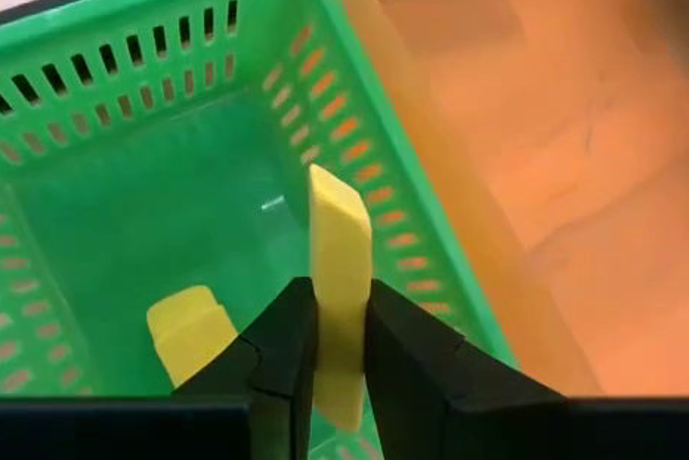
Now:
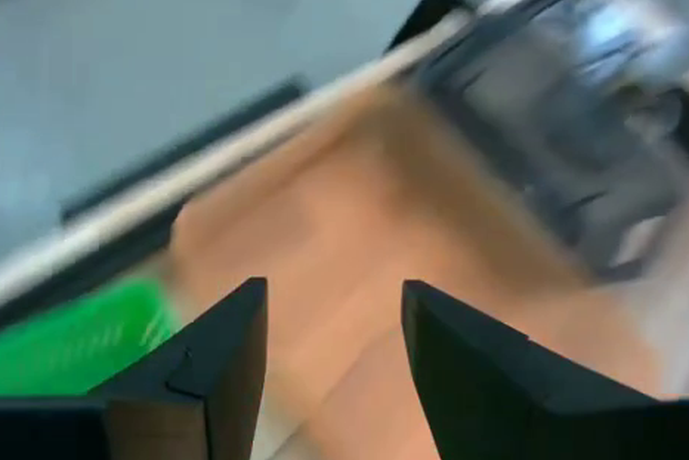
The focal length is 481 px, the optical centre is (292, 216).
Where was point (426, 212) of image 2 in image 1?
[688, 41]
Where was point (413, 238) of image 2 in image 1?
[660, 78]
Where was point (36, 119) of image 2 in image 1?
out of view
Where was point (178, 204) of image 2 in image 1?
out of view
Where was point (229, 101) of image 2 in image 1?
out of view
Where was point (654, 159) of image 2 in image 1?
out of view
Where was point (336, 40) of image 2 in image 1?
out of view
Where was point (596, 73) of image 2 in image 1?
out of view
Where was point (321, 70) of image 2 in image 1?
out of view
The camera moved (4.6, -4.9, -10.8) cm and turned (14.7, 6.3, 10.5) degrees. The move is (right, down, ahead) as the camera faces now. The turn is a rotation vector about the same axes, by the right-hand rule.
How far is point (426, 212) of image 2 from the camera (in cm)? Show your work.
Match in image 1: (688, 41)
Lens distortion: small
Without the rotation = (688, 41) rotated by (-14.7, -6.3, -10.5) degrees = (562, 124)
Disparity in x = 562 - 426 = 136 px
Pixels from centre = 562 - 292 = 270 px
Depth = (focal length * move right - pixels from centre * move ahead) / disparity = (481 * 4.6 - 270 * (-10.8)) / 136 = (2212.6 - (-2916)) / 136 = 5128.6 / 136 = 37.7 cm
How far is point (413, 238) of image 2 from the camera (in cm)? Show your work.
Match in image 1: (660, 78)
Lens distortion: small
Without the rotation = (660, 78) rotated by (-14.7, -6.3, -10.5) degrees = (550, 157)
Disparity in x = 550 - 413 = 137 px
Pixels from centre = 550 - 292 = 258 px
Depth = (focal length * move right - pixels from centre * move ahead) / disparity = (481 * 4.6 - 258 * (-10.8)) / 137 = (2212.6 - (-2786.4)) / 137 = 4999 / 137 = 36.5 cm
